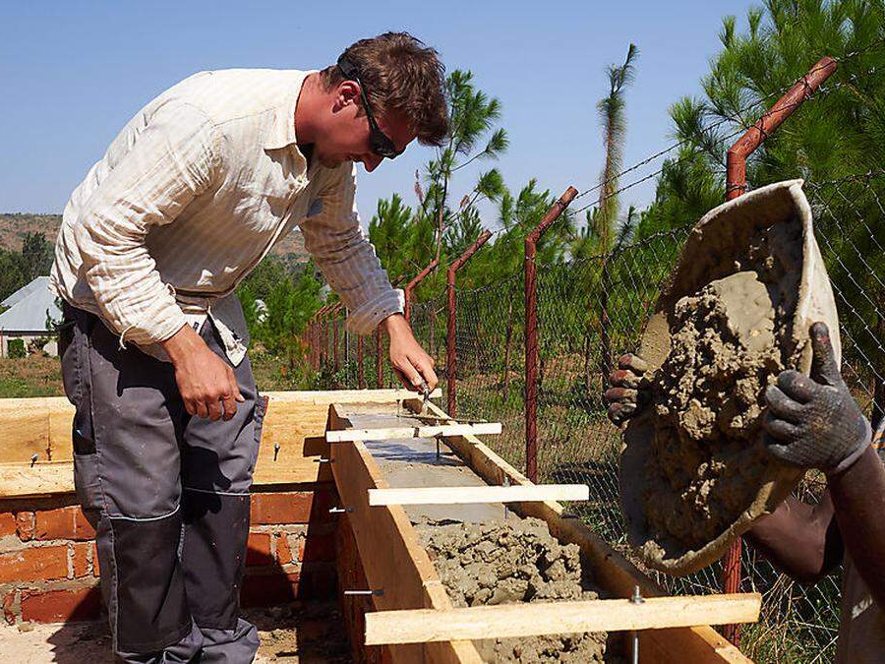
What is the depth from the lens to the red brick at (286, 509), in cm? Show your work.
Opposite edges: (252, 507), (311, 507)
Actual size parallel to the image plane: about 32.9 cm
Apparent size = 311 - 252 = 59 px
Focal length: about 890 px
Depth = focal length * actual size / apparent size = 890 * 32.9 / 59 = 496.3 cm
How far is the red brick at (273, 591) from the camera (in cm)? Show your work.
Opposite edges: (241, 592), (299, 585)
Actual size parallel to the image plane: about 32.5 cm
Apparent size = sqrt((299 - 241)^2 + (592 - 585)^2) = 58 px
Depth = focal length * actual size / apparent size = 890 * 32.5 / 58 = 498.7 cm
